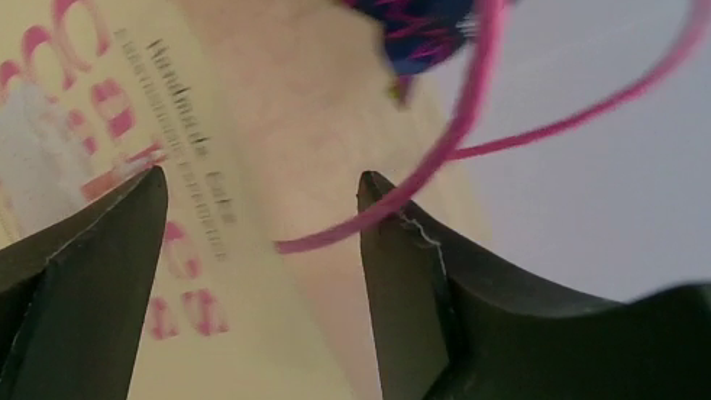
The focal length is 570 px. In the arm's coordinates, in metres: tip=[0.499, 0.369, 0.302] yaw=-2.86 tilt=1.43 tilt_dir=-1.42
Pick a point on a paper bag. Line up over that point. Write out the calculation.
Paper bag: pixel (76, 80)
Spot straight below the gripper: (239, 193)
Error right in the picture ≈ -0.029 m
Error up in the picture ≈ 0.054 m
Picture right, in the arm's axes = (cos(yaw), sin(yaw)) = (cos(-2.86), sin(-2.86)) = (-0.961, -0.278)
Picture up, in the arm's axes = (-sin(yaw), cos(yaw)) = (0.278, -0.961)
Move = error right × picture right + error up × picture up = -0.029 × (-0.961, -0.278) + 0.054 × (0.278, -0.961) = (0.043, -0.044) m
Goal = tip + move = (0.499, 0.369) + (0.043, -0.044) = (0.542, 0.325) m
Length of the move = √(0.043² + (-0.044)²) = 0.062 m
Lined up already (within 0.02 m)? 0.062 ≥ 0.02, so no
